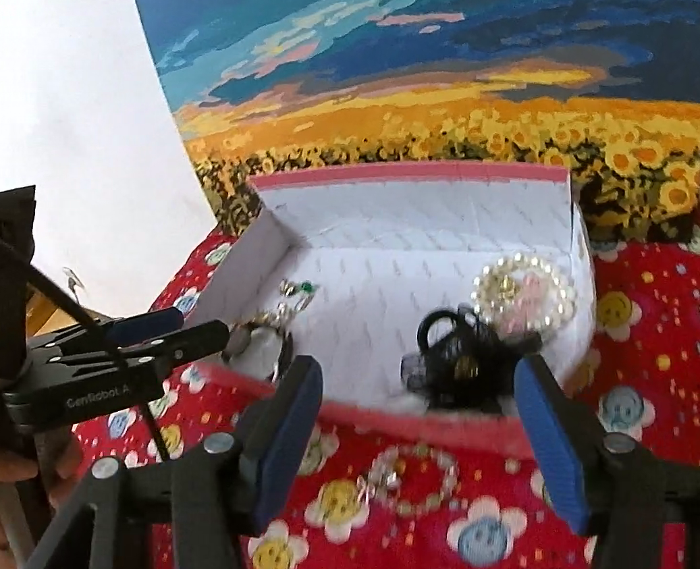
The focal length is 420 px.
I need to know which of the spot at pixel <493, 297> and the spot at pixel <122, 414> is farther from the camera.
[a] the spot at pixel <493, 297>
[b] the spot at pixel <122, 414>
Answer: b
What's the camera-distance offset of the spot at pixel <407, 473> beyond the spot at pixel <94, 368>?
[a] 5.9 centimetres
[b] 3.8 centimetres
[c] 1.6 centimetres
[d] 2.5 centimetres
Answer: a
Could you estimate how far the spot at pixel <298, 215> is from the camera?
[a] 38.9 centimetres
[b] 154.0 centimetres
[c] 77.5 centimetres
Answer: a
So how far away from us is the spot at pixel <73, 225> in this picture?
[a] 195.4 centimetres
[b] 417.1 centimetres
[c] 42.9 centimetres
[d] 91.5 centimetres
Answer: d
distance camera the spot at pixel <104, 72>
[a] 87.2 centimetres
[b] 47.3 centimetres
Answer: b
